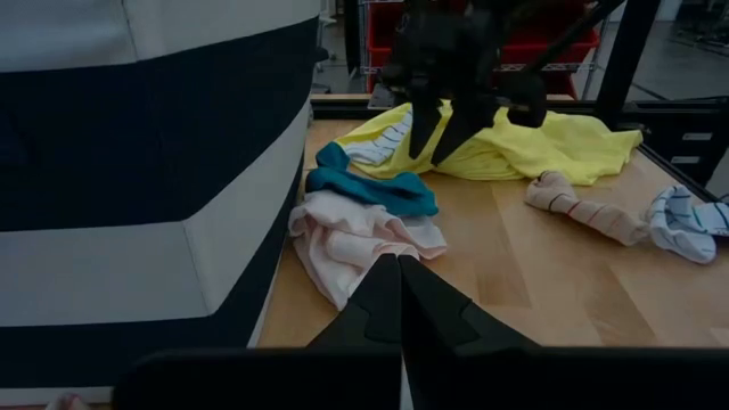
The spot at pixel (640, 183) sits 50 cm from the camera.
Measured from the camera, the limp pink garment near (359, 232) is 35 cm away.
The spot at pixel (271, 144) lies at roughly 24 cm from the camera.
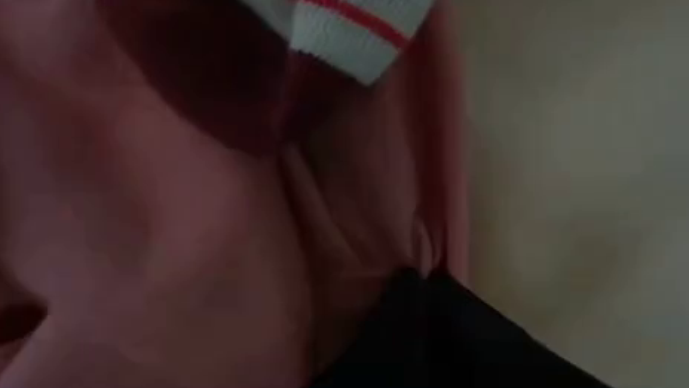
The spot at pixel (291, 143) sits 11 cm from the camera.
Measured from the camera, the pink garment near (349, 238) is 11 cm away.
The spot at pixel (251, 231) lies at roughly 11 cm from the camera.
